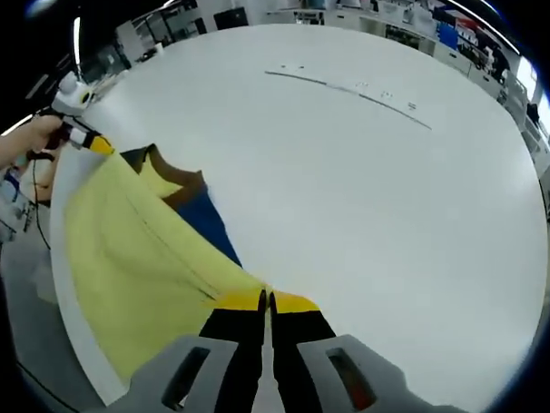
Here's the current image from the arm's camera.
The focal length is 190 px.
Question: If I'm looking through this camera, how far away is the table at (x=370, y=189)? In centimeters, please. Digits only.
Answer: 15.3

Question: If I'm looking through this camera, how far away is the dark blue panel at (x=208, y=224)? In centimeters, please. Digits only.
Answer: 15.3

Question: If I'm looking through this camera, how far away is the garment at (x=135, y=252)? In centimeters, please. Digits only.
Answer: 14.7

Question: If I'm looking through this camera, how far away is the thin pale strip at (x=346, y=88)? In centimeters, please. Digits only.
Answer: 23.4

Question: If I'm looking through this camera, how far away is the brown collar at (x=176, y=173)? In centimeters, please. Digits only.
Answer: 18.8

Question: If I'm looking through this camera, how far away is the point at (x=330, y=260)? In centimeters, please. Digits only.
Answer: 13.1

